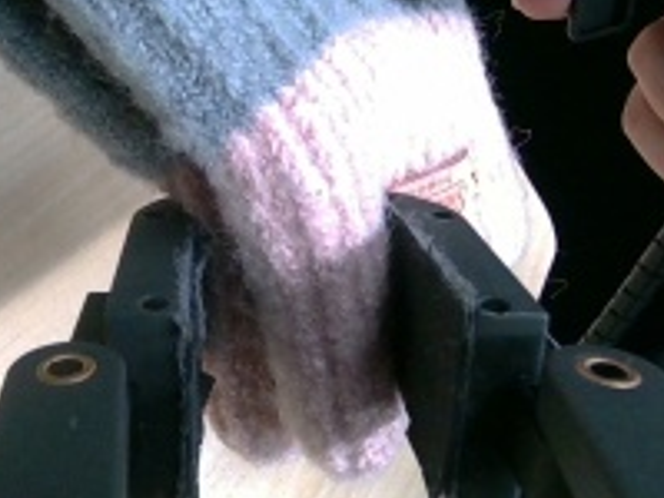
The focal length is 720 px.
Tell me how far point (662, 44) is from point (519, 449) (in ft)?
0.473

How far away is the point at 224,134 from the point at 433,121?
4.0 centimetres

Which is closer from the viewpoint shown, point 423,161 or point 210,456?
point 423,161

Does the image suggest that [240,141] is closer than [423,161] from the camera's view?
Yes

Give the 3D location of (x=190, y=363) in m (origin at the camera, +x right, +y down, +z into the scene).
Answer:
(-0.015, 0.012, 0.077)

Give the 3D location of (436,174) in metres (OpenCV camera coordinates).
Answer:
(0.015, -0.012, 0.113)

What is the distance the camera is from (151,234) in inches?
3.50

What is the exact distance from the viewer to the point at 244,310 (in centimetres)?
9.5

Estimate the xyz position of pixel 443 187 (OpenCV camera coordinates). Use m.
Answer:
(0.017, -0.010, 0.114)

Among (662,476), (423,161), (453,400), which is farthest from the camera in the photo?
(423,161)

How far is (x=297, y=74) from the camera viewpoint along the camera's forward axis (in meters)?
0.090

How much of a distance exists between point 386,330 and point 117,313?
0.129ft

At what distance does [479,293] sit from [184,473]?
0.123 feet

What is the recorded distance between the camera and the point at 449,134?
0.379ft

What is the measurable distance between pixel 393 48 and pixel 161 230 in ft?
0.147

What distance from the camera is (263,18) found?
0.087 m

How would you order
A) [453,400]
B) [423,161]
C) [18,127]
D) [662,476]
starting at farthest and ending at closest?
[18,127] > [423,161] > [453,400] > [662,476]

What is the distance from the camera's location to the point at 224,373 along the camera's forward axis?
0.316 feet

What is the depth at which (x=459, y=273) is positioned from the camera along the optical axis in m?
0.081

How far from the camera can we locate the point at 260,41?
8.7 centimetres

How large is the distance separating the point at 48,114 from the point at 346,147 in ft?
0.502

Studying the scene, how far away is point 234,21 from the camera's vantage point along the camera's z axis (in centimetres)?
8.4

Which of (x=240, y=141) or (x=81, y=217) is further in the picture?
(x=81, y=217)
